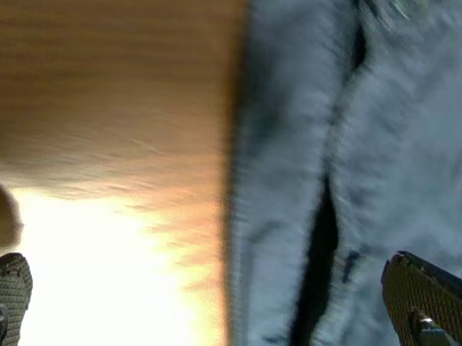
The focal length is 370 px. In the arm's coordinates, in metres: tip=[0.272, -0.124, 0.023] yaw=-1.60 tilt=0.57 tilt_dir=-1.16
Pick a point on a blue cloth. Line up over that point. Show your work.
Blue cloth: at (417, 134)
Where the gripper would land: (153, 219)
Error right in the picture ≈ 0.139 m
Error up in the picture ≈ 0.018 m
Picture right, in the arm's axes = (cos(yaw), sin(yaw)) = (cos(-1.60), sin(-1.60)) = (-0.029, -1.000)
Picture up, in the arm's axes = (-sin(yaw), cos(yaw)) = (1.000, -0.029)
Move = error right × picture right + error up × picture up = 0.139 × (-0.029, -1.000) + 0.018 × (1.000, -0.029) = (0.014, -0.140) m
Target = tip + move = (0.272, -0.124) + (0.014, -0.140) = (0.286, -0.264) m
Length of the move = √(0.014² + (-0.140)²) = 0.141 m
Already lined up (within 0.02 m)? 0.141 ≥ 0.02, so no
